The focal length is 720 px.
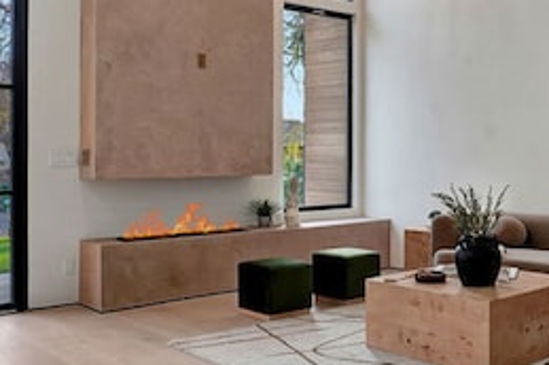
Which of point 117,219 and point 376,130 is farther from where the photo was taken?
point 376,130

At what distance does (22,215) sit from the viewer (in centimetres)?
617

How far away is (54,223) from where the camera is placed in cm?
632

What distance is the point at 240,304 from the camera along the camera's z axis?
597cm

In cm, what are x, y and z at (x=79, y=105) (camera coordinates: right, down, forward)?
(-165, -67, 640)

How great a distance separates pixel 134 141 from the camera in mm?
6306

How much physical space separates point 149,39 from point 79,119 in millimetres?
914

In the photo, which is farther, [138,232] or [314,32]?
[314,32]

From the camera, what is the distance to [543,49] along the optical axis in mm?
6346

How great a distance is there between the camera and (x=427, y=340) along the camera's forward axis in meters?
4.36

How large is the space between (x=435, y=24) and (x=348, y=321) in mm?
3455

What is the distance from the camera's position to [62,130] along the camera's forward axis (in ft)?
20.8

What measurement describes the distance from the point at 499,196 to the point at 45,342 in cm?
412

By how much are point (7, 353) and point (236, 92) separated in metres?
3.06

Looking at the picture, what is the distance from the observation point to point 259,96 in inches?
276

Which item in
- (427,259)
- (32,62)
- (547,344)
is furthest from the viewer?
(427,259)

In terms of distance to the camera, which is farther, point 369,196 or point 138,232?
point 369,196

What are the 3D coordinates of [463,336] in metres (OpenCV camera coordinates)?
(1.10, 0.89, 4.15)

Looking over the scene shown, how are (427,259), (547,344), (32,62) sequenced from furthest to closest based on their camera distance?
(427,259) → (32,62) → (547,344)

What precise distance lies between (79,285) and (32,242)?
554 millimetres

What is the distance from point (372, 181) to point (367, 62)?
1363 millimetres

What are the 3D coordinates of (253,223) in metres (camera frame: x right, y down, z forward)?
(-0.19, 0.41, 7.43)

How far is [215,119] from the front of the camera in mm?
6730
